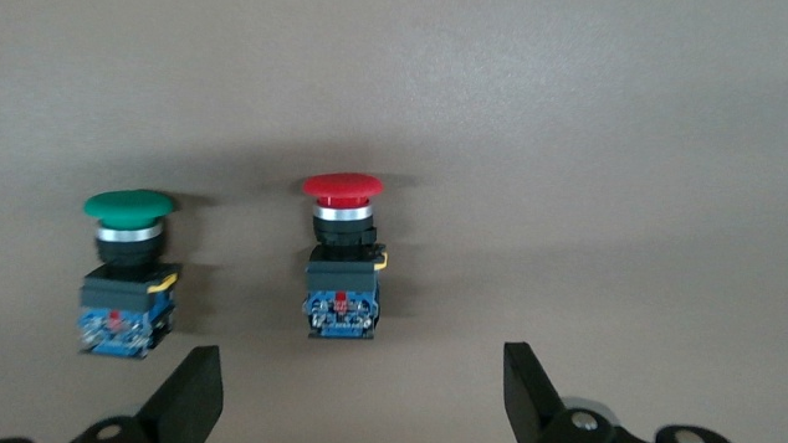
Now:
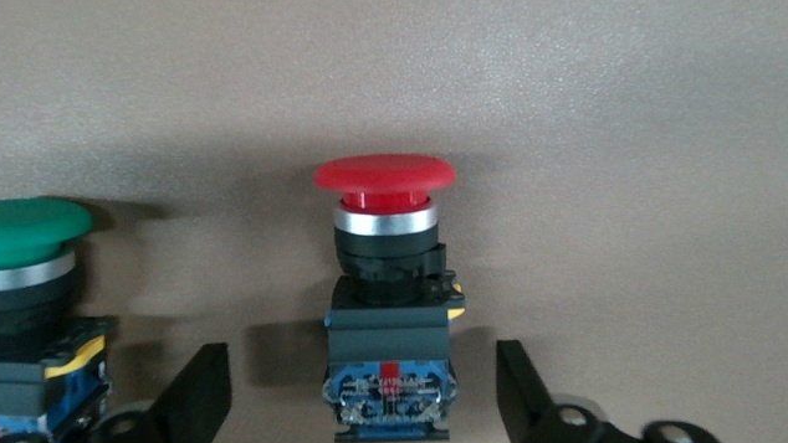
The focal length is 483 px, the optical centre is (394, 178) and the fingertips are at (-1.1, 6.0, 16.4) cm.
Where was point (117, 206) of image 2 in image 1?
[184, 197]
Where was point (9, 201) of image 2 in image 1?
[122, 191]
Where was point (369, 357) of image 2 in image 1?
[329, 289]
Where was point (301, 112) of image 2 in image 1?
[296, 138]
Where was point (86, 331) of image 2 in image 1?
[166, 270]
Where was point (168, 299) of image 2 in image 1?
[212, 255]
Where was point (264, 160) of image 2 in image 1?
[273, 173]
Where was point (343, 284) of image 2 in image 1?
[318, 249]
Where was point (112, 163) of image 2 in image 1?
[182, 170]
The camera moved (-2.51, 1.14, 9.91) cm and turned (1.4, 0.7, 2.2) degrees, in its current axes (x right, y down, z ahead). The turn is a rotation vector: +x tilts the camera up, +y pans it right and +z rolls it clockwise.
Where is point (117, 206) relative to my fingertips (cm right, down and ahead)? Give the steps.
In image 1: (184, 197)
Lens distortion: small
Corrected for the turn = (184, 197) rotated by (-1.4, -0.7, -2.2) degrees = (178, 217)
Shift in x = 178 − 117 = 61 px
Pixels from centre = 178 − 394 = -216 px
Depth = (focal length × move right − pixels from centre × move ahead) ÷ shift = (483 × (-2.51) − (-216) × 9.91) ÷ 61 = (-1212.33 − (-2140.56)) ÷ 61 = 928.23 ÷ 61 = 15.2 cm
Right of the camera = (x − centre x) × depth ÷ focal length = (117 − 394) × 15.2 ÷ 483 = -8.7 cm
Down from the camera = (y − centre y) × depth ÷ focal length = (206 − 178) × 15.2 ÷ 483 = 0.9 cm
Offset = (right, down, depth) − fingertips = (-8.7, 0.9, 15.2) − (-1.1, 6.0, 16.4) = (-7.6, -5.1, -1.2) cm
Between the fingers? no
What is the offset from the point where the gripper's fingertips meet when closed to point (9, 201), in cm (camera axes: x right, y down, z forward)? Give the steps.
In image 1: (122, 191)
Lens distortion: small
Corrected for the turn = (122, 191) rotated by (-1.4, -0.7, -2.2) degrees = (115, 214)
Shift in x = 115 − 9 = 106 px
Pixels from centre = 115 − 394 = -279 px
Depth = (focal length × move right − pixels from centre × move ahead) ÷ shift = (483 × (-2.51) − (-279) × 9.91) ÷ 106 = (-1212.33 − (-2764.89)) ÷ 106 = 1552.56 ÷ 106 = 14.6 cm
Right of the camera ≈ -11.8 cm
Down from the camera ≈ 0.7 cm
Offset = (right, down, depth) − fingertips = (-11.8, 0.7, 14.6) − (-1.1, 6.0, 16.4) = (-10.7, -5.3, -1.8) cm
Between the fingers? no
